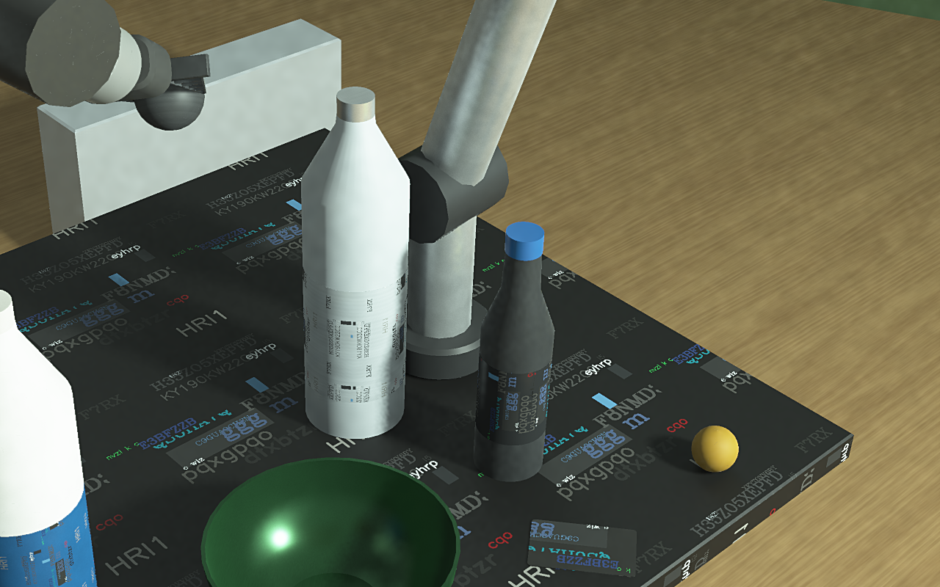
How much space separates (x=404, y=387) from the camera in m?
1.369

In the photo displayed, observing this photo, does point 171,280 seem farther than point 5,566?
Yes

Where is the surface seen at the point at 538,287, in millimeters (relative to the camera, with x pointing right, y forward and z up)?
(54, 1228, 4)

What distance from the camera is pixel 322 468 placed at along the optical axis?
3.994ft

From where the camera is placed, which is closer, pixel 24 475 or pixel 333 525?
pixel 24 475

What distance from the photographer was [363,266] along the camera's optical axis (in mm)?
1251

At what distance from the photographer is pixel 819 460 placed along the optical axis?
135.8 cm

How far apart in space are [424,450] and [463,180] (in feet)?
0.771

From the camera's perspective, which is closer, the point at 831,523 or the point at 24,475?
the point at 24,475

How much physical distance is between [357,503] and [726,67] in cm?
274.1

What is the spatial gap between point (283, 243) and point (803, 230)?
1.792 m

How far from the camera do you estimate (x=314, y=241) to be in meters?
1.251

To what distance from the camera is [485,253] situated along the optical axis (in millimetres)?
1605

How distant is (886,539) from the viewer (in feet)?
7.928

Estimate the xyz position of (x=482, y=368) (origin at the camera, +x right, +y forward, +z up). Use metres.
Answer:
(0.010, 1.267, -0.061)

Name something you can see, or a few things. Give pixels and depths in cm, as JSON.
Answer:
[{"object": "bottle", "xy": [515, 365], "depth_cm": 124.4}]

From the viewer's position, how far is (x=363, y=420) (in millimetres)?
1341

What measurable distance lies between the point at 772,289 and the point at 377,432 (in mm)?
1762
